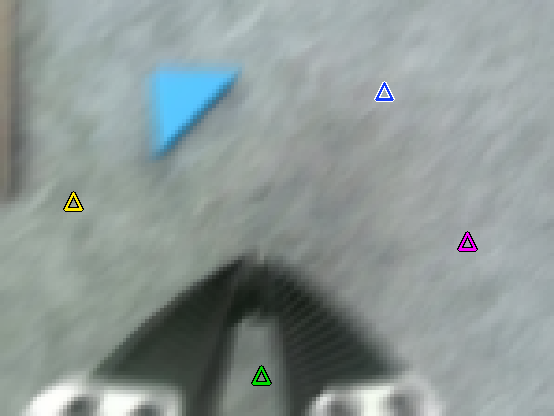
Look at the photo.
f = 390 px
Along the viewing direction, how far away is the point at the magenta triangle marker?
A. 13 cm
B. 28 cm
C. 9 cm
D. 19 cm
D. 19 cm

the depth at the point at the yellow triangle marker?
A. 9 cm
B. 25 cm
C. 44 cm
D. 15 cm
D. 15 cm

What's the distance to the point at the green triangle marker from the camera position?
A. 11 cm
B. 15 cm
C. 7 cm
B. 15 cm

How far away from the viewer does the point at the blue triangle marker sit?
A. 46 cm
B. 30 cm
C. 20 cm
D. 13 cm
C. 20 cm

